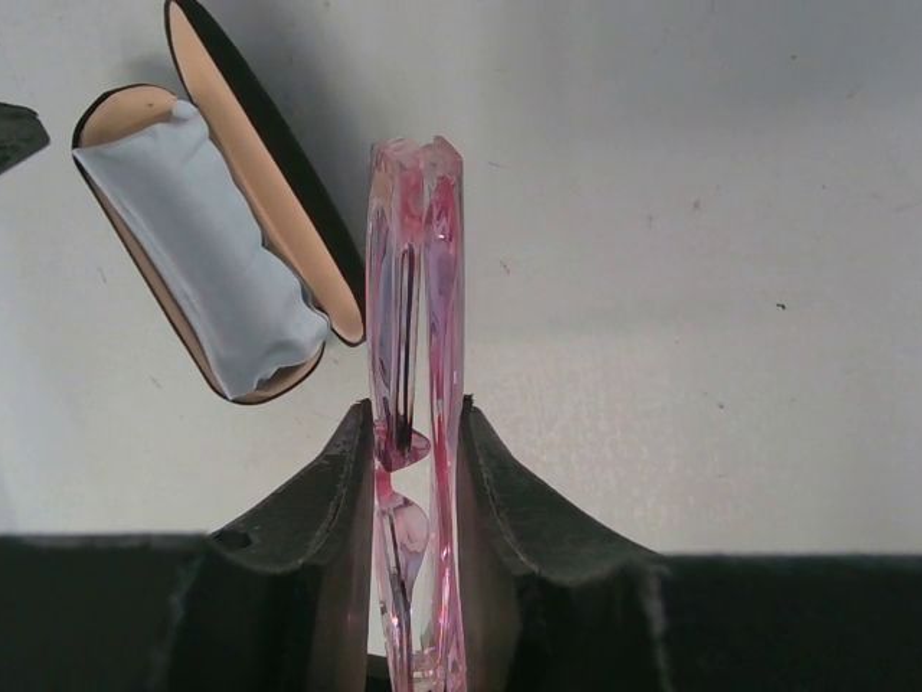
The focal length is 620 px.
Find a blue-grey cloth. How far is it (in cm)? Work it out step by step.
Location: (157, 172)
Edge pixels: (136, 132), (280, 367)
Size in the image = √((280 - 136)² + (367 - 132)²) = 276 px
Physical size ≈ 13.1 cm
Depth = focal length × physical size / size in the image = 620 × 13.1 / 276 = 29.4 cm
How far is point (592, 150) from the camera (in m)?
0.23
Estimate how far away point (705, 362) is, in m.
0.23
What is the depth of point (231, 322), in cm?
29.9
